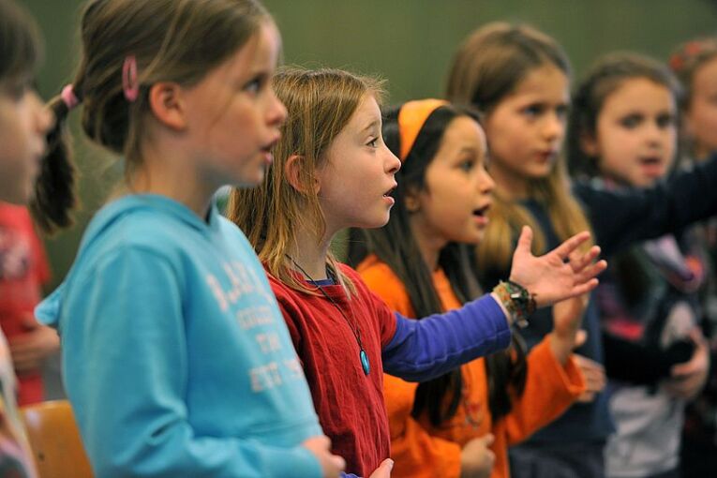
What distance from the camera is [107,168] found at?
290 cm

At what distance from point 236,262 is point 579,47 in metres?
11.2

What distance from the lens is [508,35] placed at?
19.4 feet

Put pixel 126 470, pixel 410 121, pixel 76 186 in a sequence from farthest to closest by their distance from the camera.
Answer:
pixel 410 121, pixel 76 186, pixel 126 470

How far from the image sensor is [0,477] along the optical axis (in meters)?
2.50

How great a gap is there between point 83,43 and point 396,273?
1.74m

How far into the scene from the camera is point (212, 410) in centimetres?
263

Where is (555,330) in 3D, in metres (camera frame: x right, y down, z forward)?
(0.45, 0.21, 4.81)

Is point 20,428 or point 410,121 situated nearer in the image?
point 20,428

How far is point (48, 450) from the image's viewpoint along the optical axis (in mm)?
3770

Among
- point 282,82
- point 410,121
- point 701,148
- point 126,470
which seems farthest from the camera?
point 701,148

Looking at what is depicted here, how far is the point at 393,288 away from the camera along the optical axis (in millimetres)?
4504

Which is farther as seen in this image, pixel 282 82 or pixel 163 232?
pixel 282 82

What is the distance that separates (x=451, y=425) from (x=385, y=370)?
24.0 inches

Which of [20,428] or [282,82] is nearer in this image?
[20,428]

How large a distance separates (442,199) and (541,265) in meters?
0.72

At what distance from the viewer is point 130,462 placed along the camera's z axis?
2447mm

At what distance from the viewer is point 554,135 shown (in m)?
5.65

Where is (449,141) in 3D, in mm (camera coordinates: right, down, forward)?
(203, -219, 4723)

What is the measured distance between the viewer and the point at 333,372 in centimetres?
342

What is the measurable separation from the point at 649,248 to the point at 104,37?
432cm

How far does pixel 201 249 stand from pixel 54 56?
371 inches

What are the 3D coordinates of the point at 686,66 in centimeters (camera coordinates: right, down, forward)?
(125, -66, 804)
